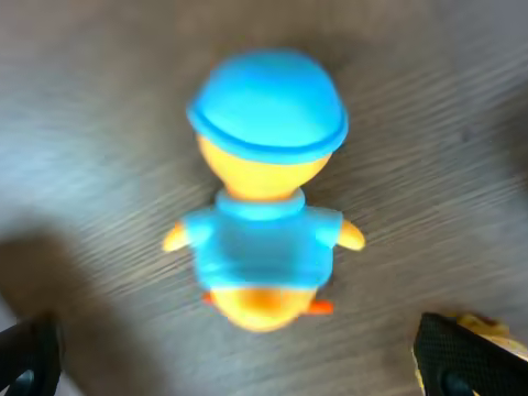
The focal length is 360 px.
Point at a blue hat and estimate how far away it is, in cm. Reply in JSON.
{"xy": [265, 110], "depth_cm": 10.8}
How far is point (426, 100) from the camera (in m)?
0.145
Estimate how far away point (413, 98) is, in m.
0.145
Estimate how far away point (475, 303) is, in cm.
17.3
